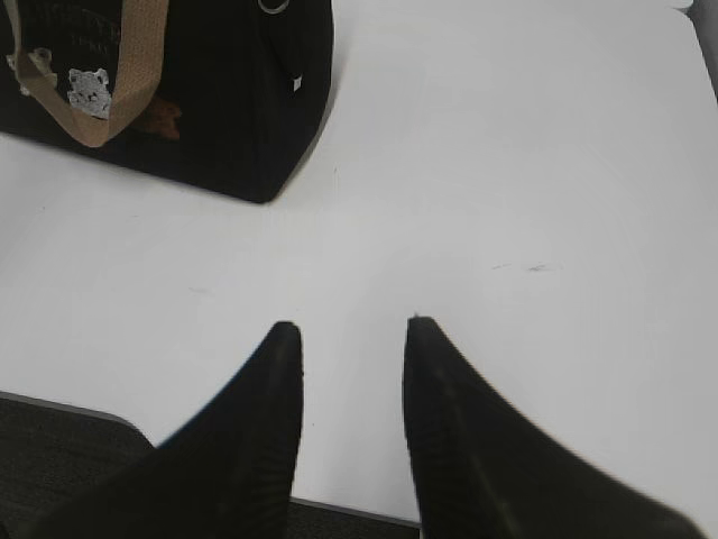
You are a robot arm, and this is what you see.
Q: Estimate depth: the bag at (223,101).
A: 0.348m
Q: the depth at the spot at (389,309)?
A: 0.372m
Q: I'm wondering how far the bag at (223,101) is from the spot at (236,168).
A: 0.056m
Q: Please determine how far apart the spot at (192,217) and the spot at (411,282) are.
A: 0.166m
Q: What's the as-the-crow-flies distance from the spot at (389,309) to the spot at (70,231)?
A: 0.231m
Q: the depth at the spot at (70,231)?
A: 0.390m
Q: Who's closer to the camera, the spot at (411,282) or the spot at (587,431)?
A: the spot at (587,431)
